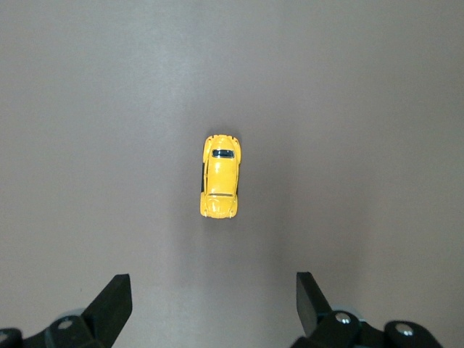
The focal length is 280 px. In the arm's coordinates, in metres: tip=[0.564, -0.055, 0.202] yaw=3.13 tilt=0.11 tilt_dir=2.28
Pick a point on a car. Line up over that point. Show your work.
Car: pixel (220, 176)
Where the gripper would land: (212, 194)
Offset right in the picture ≈ 0.010 m
Offset up in the picture ≈ 0.023 m
Picture right, in the arm's axes = (cos(yaw), sin(yaw)) = (cos(3.13), sin(3.13)) = (-1.000, 0.012)
Picture up, in the arm's axes = (-sin(yaw), cos(yaw)) = (-0.012, -1.000)
Move = offset right × picture right + offset up × picture up = 0.010 × (-1.000, 0.012) + 0.023 × (-0.012, -1.000) = (-0.010, -0.023) m
New position = tip + move = (0.564, -0.055) + (-0.010, -0.023) = (0.554, -0.078) m
Distance to move = √((-0.010)² + (-0.023)²) = 0.025 m
Lined up already (within 0.02 m)? 0.025 ≥ 0.02, so no
